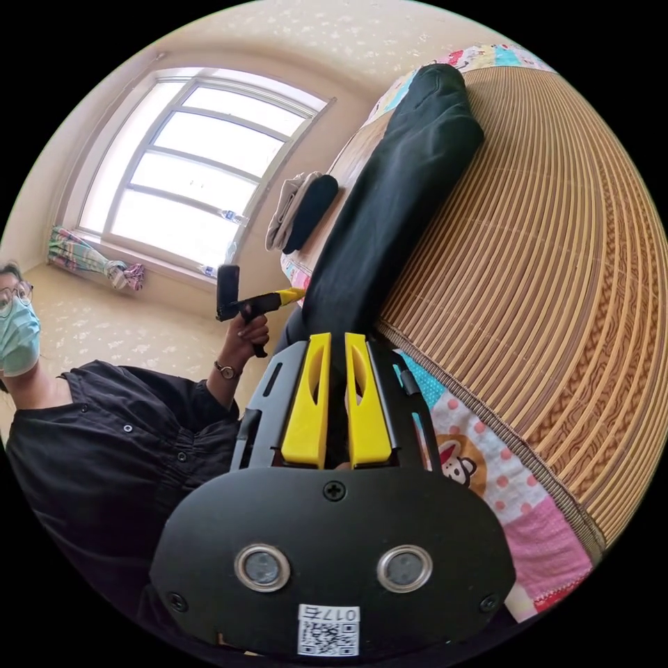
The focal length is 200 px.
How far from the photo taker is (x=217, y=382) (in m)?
0.36

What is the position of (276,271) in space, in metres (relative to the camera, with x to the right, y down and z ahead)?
(-0.437, -0.558, 1.503)

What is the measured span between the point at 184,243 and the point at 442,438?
200.7 centimetres

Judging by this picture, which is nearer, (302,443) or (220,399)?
(302,443)

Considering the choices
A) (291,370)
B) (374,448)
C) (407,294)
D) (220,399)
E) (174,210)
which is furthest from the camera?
(174,210)

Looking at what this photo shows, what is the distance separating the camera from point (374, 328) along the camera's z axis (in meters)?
0.22

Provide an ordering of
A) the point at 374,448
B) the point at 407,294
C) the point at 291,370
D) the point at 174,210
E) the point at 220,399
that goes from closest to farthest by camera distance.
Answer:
the point at 374,448, the point at 291,370, the point at 407,294, the point at 220,399, the point at 174,210

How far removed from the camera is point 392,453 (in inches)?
2.37

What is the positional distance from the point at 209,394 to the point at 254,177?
1.72 metres

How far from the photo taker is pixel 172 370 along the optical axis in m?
0.88

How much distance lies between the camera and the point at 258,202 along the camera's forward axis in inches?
48.06

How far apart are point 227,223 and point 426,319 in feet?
5.80

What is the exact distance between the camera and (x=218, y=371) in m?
0.36

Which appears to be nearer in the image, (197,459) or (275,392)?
(275,392)

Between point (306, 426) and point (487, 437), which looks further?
point (487, 437)

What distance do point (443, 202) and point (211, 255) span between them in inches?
70.44

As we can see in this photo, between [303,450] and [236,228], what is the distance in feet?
5.83

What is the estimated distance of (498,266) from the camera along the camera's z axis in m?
0.12

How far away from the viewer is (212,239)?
1.36m

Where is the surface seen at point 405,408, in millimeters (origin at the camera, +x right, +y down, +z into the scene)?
(30, 28, 73)

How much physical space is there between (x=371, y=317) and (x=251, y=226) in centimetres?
151.7

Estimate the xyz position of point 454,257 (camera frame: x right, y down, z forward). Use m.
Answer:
(0.122, -0.081, 0.159)

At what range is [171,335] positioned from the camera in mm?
1101
